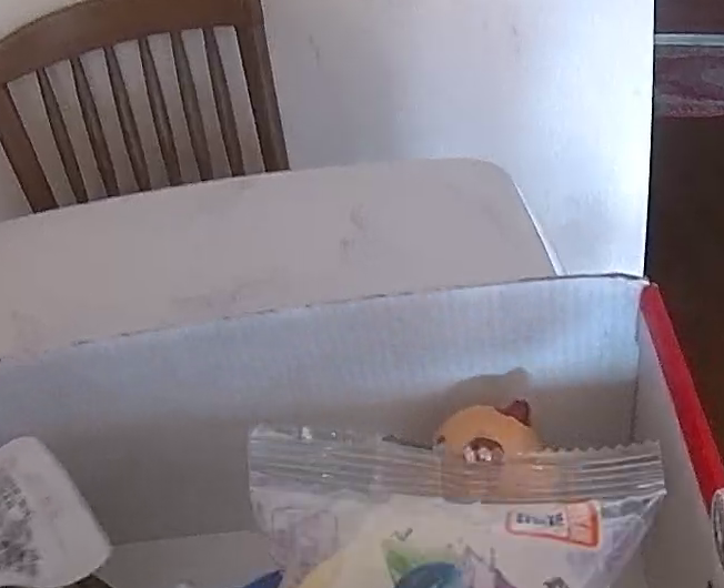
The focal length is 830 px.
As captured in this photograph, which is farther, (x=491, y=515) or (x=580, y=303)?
(x=580, y=303)

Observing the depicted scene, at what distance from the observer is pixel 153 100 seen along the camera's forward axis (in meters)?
1.216

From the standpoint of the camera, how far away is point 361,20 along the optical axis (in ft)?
3.851

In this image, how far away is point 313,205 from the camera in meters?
0.559

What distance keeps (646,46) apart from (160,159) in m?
0.759

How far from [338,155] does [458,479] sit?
1.192 m

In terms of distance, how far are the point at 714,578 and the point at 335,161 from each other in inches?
45.34

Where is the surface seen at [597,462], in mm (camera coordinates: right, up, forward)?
(42, -29, 139)

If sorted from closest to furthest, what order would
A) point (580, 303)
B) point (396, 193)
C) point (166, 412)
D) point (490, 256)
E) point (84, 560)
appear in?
1. point (84, 560)
2. point (580, 303)
3. point (166, 412)
4. point (490, 256)
5. point (396, 193)

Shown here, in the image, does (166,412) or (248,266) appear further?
(248,266)

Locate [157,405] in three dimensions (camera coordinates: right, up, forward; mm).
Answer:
(-76, -40, 300)

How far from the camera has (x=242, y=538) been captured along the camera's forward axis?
33.8cm

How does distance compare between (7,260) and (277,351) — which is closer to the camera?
(277,351)

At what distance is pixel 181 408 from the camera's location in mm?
301

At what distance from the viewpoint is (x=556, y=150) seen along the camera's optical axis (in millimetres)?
1286

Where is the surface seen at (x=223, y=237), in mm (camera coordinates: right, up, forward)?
(-91, 39, 546)

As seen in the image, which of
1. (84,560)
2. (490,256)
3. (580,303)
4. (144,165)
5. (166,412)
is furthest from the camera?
(144,165)

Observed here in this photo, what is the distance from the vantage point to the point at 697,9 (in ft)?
8.678

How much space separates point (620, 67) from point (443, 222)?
824mm

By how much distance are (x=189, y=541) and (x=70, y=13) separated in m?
0.994

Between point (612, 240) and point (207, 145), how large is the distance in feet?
2.247

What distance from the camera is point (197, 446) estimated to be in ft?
1.024

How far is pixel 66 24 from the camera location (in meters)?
1.117
